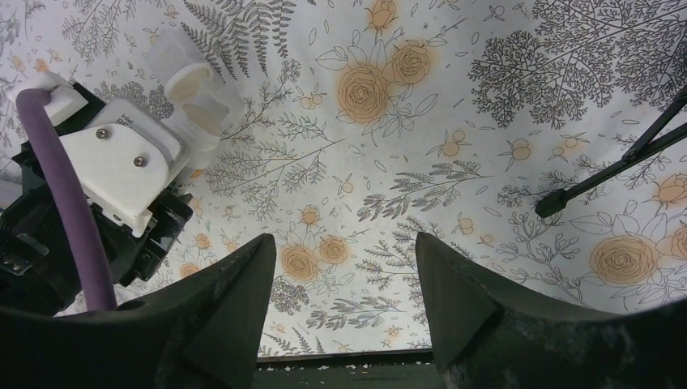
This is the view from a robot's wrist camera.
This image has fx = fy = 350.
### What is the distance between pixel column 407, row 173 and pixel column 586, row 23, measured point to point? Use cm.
roughly 14.6 cm

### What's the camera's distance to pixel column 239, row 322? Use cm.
About 10.2 cm.

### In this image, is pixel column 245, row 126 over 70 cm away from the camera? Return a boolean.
false

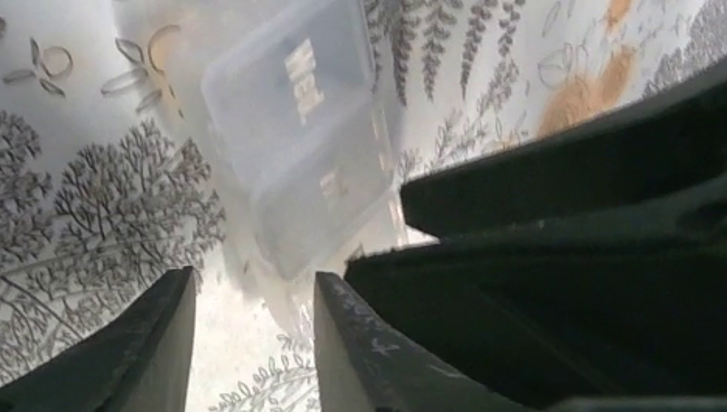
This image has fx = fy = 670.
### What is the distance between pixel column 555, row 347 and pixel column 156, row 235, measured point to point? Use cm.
roughly 8.6 cm

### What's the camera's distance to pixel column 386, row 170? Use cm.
About 18.7 cm.

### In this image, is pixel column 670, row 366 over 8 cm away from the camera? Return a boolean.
true

